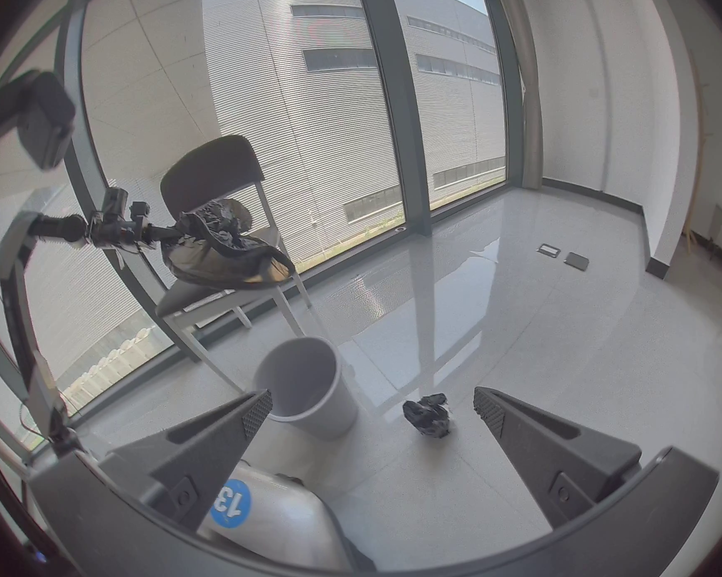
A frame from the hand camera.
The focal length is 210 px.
deeper object, point (x=496, y=303) vs point (x=212, y=361): point (x=496, y=303)
closer to viewer point (x=329, y=446) vs point (x=240, y=111): point (x=329, y=446)
distance from point (x=217, y=377) to point (x=240, y=111): 45.8 inches
3D dist point (x=290, y=473) to point (x=212, y=361): 16.6 inches
point (x=496, y=303) → point (x=513, y=228) length: 28.8 inches
farther item, point (x=290, y=473) vs point (x=513, y=228): point (x=513, y=228)
depth at point (x=217, y=377): 31.4 inches
